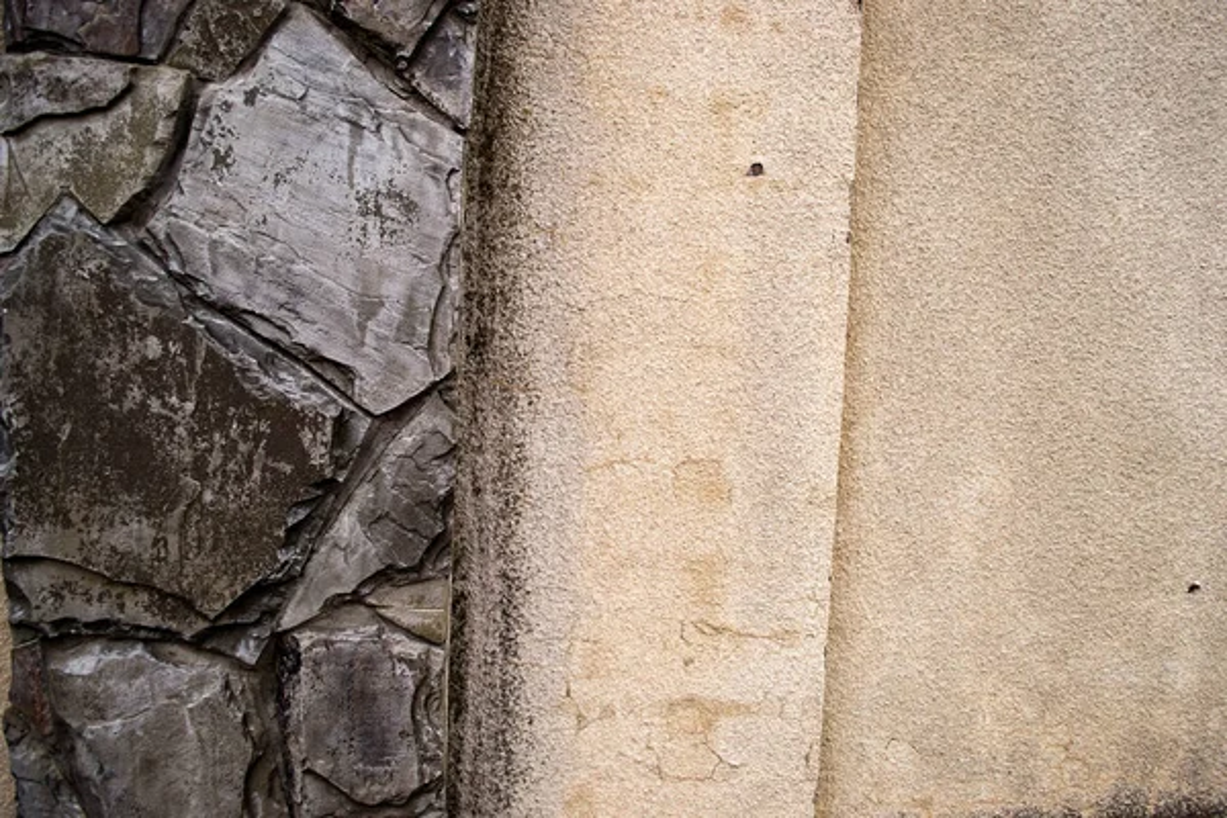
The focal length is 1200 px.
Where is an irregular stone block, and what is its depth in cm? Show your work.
Location: (383, 514)
Edges: (285, 628), (452, 418)
Span in the image = sqrt((452 - 285)^2 + (628 - 418)^2) = 268 px
Physical span ≈ 27.0 cm
Depth = focal length * physical span / span in the image = 1200 * 27.0 / 268 = 120.9 cm
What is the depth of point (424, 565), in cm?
122.3
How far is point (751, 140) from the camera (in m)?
1.332
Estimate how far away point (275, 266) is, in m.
1.166
